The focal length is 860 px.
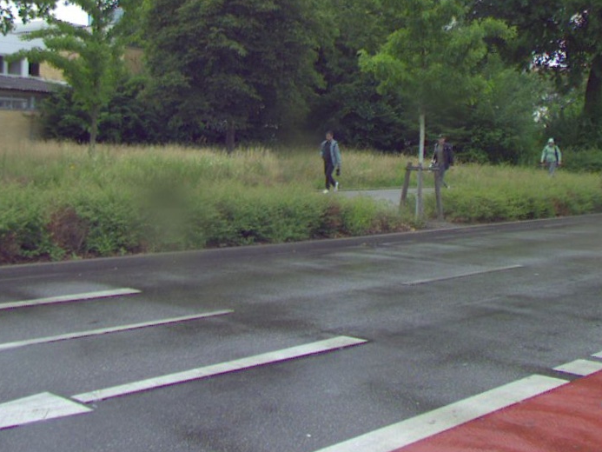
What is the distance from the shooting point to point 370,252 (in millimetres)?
15391

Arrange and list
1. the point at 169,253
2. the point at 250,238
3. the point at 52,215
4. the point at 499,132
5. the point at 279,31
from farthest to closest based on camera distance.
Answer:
the point at 499,132 → the point at 279,31 → the point at 250,238 → the point at 169,253 → the point at 52,215

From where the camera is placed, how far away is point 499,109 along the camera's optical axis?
129 ft

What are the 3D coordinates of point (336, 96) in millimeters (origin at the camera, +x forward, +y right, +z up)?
(39085, 1531, 5646)

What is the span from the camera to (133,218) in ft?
38.1

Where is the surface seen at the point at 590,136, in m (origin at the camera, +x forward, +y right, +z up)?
(46.64, 14.58, 4.50)

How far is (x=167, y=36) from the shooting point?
29919 millimetres

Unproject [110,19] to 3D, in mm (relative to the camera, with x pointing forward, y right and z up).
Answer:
(24012, -5469, 5700)

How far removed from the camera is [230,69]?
1133 inches

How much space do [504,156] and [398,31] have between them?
24393 millimetres

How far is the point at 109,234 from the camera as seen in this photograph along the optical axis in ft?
37.1

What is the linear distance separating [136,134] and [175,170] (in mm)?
14715

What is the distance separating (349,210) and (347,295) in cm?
602

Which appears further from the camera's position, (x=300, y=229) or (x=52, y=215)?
(x=300, y=229)

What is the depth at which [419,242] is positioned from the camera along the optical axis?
1541cm

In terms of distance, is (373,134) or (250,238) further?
(373,134)

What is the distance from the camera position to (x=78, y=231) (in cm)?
1105

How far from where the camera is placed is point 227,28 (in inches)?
1100

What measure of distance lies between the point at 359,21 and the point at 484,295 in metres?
31.4

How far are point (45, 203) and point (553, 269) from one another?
269 inches

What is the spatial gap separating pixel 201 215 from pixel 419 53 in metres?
7.84

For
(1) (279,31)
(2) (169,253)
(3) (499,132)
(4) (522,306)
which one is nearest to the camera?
(4) (522,306)

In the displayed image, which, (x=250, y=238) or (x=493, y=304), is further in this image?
(x=250, y=238)
